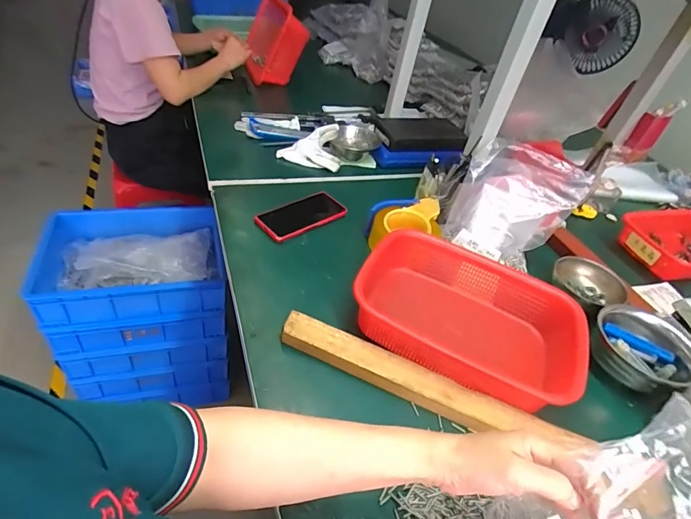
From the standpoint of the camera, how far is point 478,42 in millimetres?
1294

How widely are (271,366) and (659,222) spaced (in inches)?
32.63

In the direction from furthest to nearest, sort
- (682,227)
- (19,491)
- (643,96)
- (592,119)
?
(592,119), (682,227), (643,96), (19,491)

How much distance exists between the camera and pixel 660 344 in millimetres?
606

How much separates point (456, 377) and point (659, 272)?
0.518m

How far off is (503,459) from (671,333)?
0.402 meters

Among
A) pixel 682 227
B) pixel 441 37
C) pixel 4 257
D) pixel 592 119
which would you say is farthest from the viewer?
pixel 4 257

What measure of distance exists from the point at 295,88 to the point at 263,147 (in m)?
0.458

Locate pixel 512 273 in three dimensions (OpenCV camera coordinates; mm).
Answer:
(241, 21, 622)

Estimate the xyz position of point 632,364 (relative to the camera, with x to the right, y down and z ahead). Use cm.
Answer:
(36.7, 13.6, 56.6)

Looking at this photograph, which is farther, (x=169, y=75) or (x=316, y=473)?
(x=169, y=75)

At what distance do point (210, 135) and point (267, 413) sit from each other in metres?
0.913

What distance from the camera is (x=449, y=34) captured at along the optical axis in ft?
4.179

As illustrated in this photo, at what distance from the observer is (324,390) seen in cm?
50.4

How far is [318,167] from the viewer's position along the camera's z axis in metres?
0.872

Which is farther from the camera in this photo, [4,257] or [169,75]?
[4,257]

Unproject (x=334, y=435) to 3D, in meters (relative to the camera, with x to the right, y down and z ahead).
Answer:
(-0.011, 0.148, 0.341)

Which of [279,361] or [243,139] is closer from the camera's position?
[279,361]

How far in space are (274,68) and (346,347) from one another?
0.984 m

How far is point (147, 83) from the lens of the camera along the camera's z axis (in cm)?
104.4

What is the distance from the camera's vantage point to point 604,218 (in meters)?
0.905

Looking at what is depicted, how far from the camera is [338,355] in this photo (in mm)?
508

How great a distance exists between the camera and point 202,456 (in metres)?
0.300
